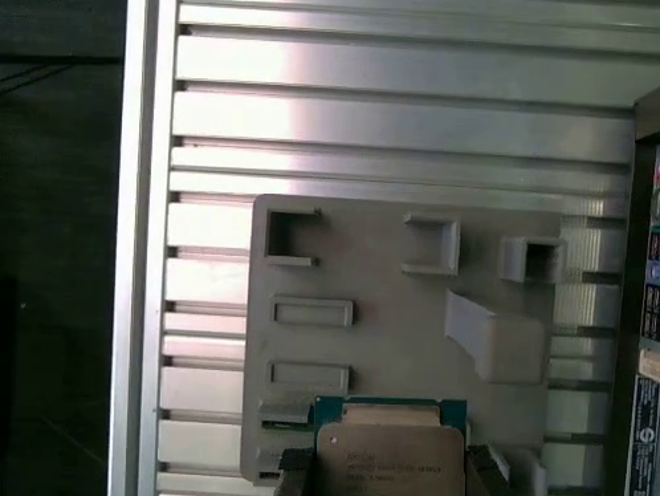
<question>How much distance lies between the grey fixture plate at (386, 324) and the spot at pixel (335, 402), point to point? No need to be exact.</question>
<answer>About 21 cm, straight-line.</answer>
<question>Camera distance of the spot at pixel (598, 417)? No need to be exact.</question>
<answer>It's 37 cm away.</answer>
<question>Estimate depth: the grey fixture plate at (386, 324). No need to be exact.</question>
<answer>Somewhere near 37 cm.</answer>
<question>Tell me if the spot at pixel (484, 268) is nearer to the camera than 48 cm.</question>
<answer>Yep.</answer>
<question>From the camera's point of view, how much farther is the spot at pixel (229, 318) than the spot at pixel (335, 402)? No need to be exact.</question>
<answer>Estimated 22 cm.</answer>
